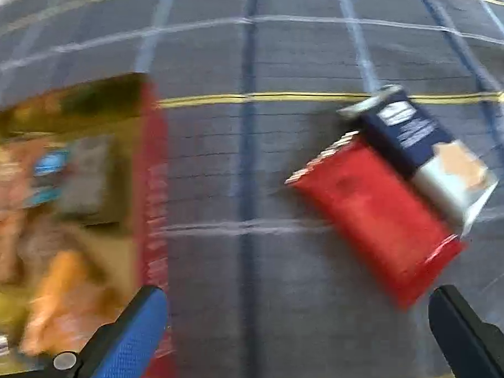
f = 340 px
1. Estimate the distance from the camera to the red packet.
8.2 inches
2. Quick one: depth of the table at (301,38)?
11.7 inches
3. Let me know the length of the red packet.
4.3 inches
